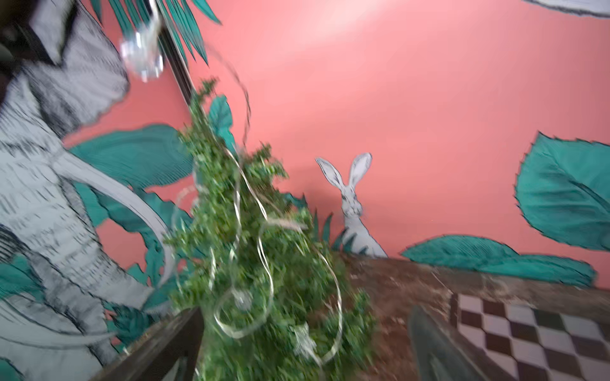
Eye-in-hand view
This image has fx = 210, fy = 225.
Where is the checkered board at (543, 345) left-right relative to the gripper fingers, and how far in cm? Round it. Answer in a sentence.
The arm's lateral step to align the jaws with the checkered board at (543, 345) is 35 cm to the right.
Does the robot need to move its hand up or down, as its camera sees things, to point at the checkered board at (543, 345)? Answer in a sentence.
In the camera picture, the jaws need to travel toward the checkered board at (543, 345) by going down.
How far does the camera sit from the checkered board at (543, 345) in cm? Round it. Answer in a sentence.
The checkered board at (543, 345) appears at a camera distance of 31 cm.
